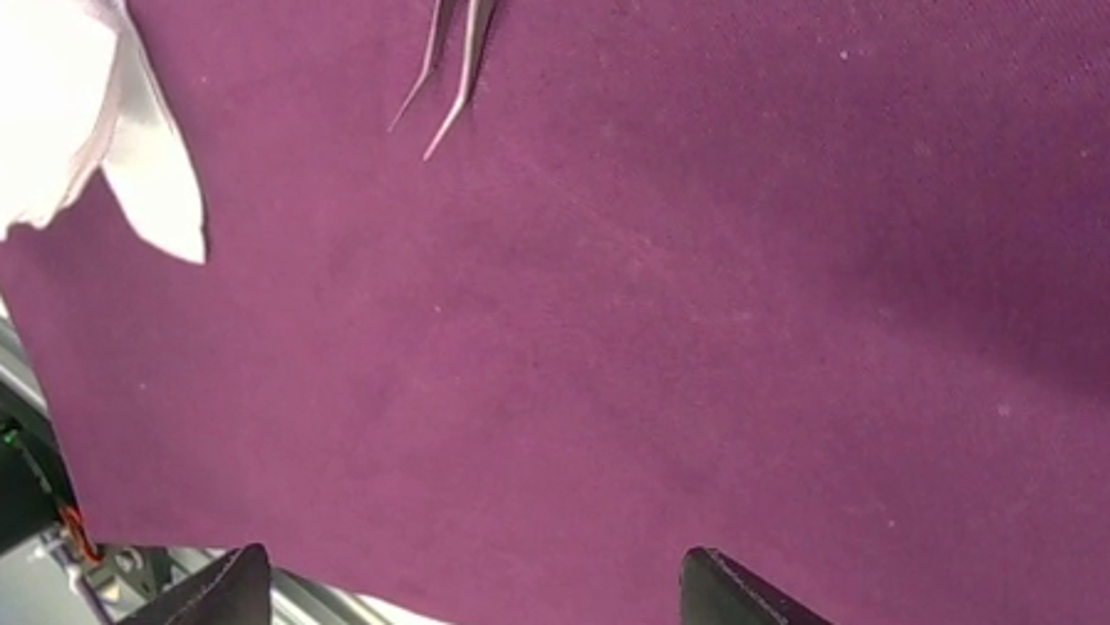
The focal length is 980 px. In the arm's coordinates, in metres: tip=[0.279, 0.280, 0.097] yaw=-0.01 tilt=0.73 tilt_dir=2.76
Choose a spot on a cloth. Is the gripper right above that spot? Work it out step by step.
Cloth: pixel (58, 95)
Going straight down, the gripper lands at: (736, 354)
Error right in the picture: about -0.195 m
Error up in the picture: about 0.024 m
Picture right, in the arm's axes = (cos(yaw), sin(yaw)) = (cos(-0.01), sin(-0.01)) = (1.000, -0.010)
Picture up, in the arm's axes = (-sin(yaw), cos(yaw)) = (0.010, 1.000)
Move = error right * picture right + error up * picture up = -0.195 * (1.000, -0.010) + 0.024 * (0.010, 1.000) = (-0.195, 0.026) m
New position = tip + move = (0.279, 0.280) + (-0.195, 0.026) = (0.084, 0.306) m
Distance to move = sqrt((-0.195)^2 + 0.026^2) = 0.197 m
Lined up (within 0.02 m)? 0.197 >= 0.02, so no
